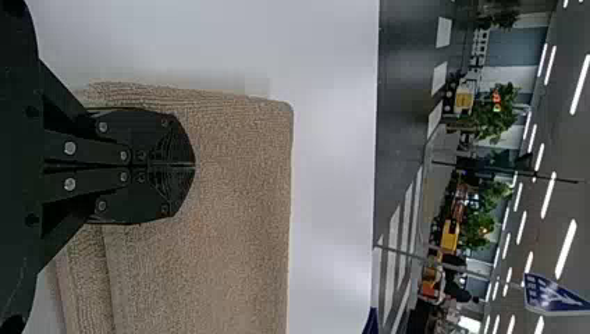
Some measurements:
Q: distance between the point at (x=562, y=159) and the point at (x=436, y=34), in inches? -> 161.0
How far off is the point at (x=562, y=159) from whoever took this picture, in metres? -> 6.526
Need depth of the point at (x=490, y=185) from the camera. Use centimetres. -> 1108.0
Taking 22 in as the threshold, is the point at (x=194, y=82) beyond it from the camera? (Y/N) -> N
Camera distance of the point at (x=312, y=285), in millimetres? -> 445
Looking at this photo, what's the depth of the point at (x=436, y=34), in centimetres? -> 556.2
